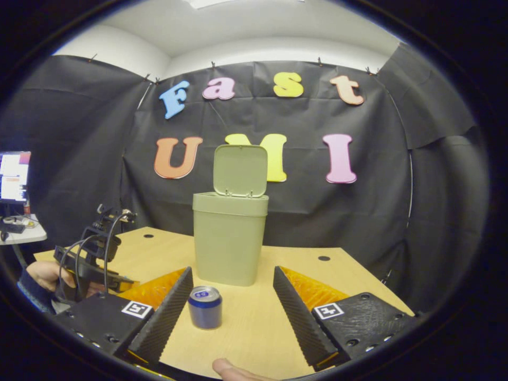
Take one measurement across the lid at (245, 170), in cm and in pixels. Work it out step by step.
Physical size ≈ 18.8 cm
Edge pixels: (213, 170), (266, 171)
Size in pixels = √((266 - 213)² + (171 - 170)²) = 53 px
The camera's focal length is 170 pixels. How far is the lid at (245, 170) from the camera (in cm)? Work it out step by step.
Depth = focal length × physical size / size in pixels = 170 × 18.8 / 53 = 60.3 cm
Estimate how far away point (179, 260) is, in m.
0.56
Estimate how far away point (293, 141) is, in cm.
82.6
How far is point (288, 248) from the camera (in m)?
0.75
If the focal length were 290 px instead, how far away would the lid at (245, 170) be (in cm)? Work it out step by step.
Depth = focal length × physical size / size in pixels = 290 × 18.8 / 53 = 102.9 cm
